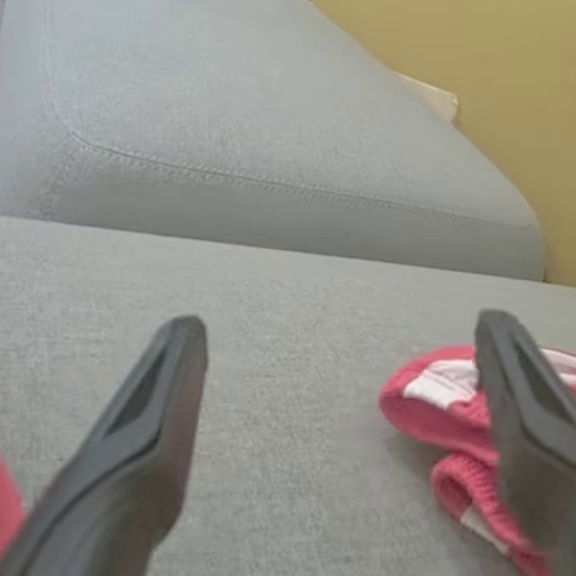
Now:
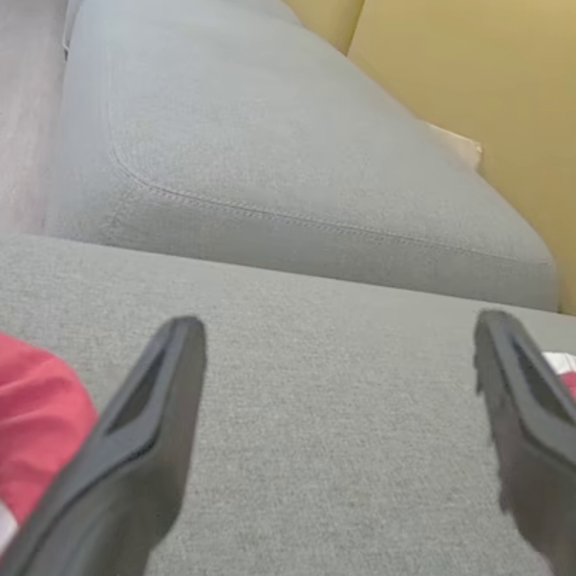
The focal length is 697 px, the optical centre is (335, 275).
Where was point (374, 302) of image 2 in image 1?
[356, 281]
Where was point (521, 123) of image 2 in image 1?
[500, 72]
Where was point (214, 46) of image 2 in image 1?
out of view
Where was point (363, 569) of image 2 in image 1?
out of view
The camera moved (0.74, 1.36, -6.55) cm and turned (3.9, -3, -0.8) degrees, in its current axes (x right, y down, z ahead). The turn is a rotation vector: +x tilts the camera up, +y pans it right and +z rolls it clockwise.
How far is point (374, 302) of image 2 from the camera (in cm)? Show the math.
Match in image 1: (356, 281)
Lens distortion: small
Without the rotation = (356, 281) rotated by (-3.9, 3, 0.8) degrees = (392, 329)
Disparity in y = 329 − 302 = 27 px
Pixels from centre = 329 − 275 = 54 px
Depth = (focal length × move down − pixels from centre × move ahead) ÷ disparity = (697 × 1.36 − 54 × (-6.55)) ÷ 27 = (947.92 − (-353.7)) ÷ 27 = 1301.62 ÷ 27 = 48.2 cm
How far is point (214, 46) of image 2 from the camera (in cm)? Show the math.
Match in image 1: out of view, so can't triangulate
Depth ≈ 102.2 cm
